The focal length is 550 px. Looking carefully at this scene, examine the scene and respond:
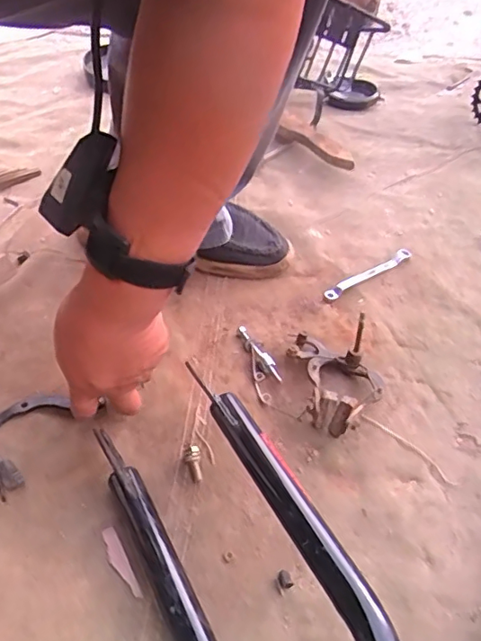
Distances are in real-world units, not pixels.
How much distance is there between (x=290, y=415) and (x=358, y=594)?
19.5 centimetres

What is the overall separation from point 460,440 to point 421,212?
357 mm

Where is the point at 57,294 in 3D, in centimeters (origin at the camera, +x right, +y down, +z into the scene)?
(-21.3, -3.0, 63.4)

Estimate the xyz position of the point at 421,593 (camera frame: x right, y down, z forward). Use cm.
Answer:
(13.9, 21.0, 41.5)

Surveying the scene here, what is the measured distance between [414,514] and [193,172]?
335mm

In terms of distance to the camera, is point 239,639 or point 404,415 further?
point 404,415

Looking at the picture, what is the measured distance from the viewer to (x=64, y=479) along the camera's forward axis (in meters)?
0.48

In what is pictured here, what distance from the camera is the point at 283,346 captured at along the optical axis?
58.5 centimetres

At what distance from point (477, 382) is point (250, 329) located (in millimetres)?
241

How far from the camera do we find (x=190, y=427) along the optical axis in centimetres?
51.8

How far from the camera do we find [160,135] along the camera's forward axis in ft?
1.05

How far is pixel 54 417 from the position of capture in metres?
0.52

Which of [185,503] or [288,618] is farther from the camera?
[185,503]

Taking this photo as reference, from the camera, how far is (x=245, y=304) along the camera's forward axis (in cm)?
63.5

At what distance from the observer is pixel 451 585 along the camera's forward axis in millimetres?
423

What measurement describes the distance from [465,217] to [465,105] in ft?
1.14

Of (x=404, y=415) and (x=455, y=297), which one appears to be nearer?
(x=404, y=415)

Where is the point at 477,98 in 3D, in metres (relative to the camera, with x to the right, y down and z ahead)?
(0.405, -0.379, 0.946)

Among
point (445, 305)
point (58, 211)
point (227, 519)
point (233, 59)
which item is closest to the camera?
point (233, 59)

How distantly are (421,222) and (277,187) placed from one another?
20.8 cm

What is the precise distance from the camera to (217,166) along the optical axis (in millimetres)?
324

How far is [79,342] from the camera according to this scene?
40.6 centimetres

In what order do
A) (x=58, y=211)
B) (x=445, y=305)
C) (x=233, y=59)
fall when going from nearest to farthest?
(x=233, y=59) → (x=58, y=211) → (x=445, y=305)
